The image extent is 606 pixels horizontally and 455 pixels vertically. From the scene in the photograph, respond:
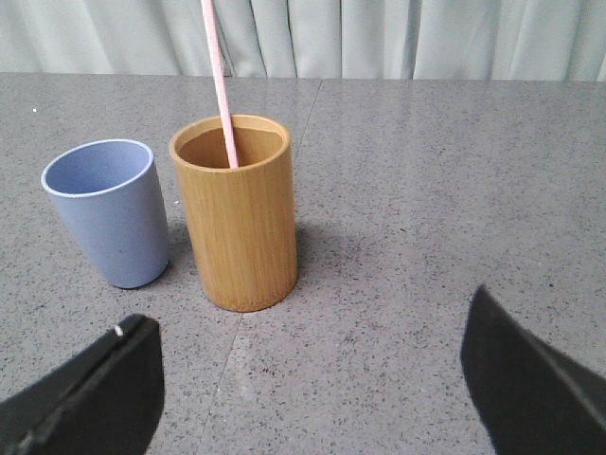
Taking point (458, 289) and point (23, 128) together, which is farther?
point (23, 128)

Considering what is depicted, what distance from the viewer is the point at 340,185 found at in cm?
49.7

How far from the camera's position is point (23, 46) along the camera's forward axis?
792 millimetres

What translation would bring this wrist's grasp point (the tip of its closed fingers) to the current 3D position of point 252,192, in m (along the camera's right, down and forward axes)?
(-0.034, -0.047, 0.183)

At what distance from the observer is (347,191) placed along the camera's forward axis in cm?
48.9

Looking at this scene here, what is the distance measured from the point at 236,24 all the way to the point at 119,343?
0.68 m

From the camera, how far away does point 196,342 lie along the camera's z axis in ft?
1.13

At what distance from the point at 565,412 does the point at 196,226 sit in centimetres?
27.5

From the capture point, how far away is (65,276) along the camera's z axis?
0.41 metres

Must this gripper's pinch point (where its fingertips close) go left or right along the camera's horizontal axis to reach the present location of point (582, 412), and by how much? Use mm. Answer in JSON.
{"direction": "right", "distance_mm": 39}

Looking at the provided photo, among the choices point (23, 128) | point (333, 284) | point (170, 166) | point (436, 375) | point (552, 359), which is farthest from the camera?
point (23, 128)

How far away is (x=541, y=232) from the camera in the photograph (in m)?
0.42

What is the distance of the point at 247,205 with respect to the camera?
304 mm

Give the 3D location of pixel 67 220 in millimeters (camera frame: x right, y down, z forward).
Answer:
(-167, 3, 338)

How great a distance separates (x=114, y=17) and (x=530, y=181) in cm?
64.1

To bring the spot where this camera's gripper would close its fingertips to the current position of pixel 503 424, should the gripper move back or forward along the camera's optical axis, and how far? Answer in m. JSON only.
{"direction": "back", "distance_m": 0.020}

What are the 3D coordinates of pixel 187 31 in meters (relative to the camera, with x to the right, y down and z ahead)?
(-0.175, -0.288, 0.733)

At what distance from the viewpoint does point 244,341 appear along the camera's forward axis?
0.34 metres

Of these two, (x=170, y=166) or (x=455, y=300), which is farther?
(x=170, y=166)

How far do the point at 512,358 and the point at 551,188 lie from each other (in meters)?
0.44

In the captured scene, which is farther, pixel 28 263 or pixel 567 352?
pixel 28 263

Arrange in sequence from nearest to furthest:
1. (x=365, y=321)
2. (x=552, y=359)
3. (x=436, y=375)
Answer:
(x=552, y=359), (x=436, y=375), (x=365, y=321)

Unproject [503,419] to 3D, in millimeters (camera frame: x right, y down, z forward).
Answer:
(41, 41, 96)

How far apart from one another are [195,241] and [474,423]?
0.22 meters

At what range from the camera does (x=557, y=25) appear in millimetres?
631

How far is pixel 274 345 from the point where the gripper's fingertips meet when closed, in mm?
233

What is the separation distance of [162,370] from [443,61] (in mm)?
677
